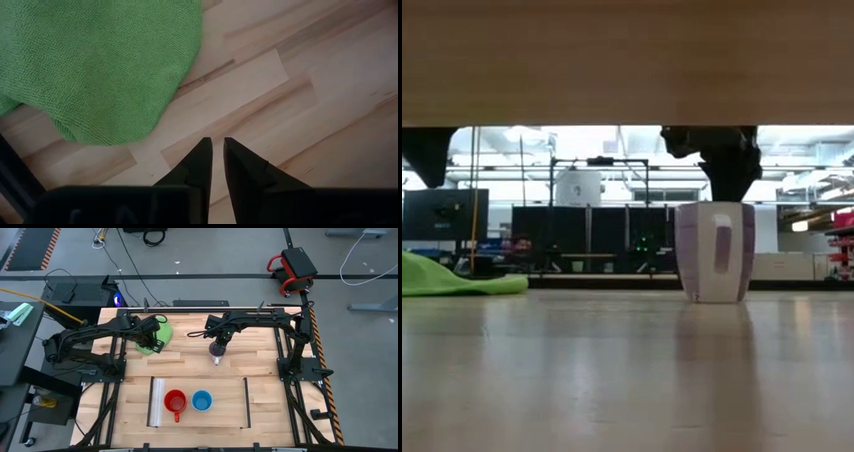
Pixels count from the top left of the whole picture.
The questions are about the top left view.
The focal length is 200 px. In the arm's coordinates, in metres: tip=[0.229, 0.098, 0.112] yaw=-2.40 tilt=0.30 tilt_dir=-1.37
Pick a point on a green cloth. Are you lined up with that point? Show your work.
Green cloth: at (93, 62)
Spot straight below the gripper: (192, 119)
Offset right in the picture: about -0.095 m
Offset up in the picture: about 0.060 m
Picture right, in the arm's axes = (cos(yaw), sin(yaw)) = (cos(-2.40), sin(-2.40)) = (-0.737, -0.675)
Picture up, in the arm's axes = (-sin(yaw), cos(yaw)) = (0.675, -0.737)
Move = offset right * picture right + offset up * picture up = -0.095 * (-0.737, -0.675) + 0.060 * (0.675, -0.737) = (0.111, 0.020) m
New position = tip + move = (0.229, 0.098) + (0.111, 0.020) = (0.340, 0.118) m
Length of the move = sqrt(0.111^2 + 0.020^2) = 0.113 m
Lined up (within 0.02 m)? 0.113 >= 0.02, so no
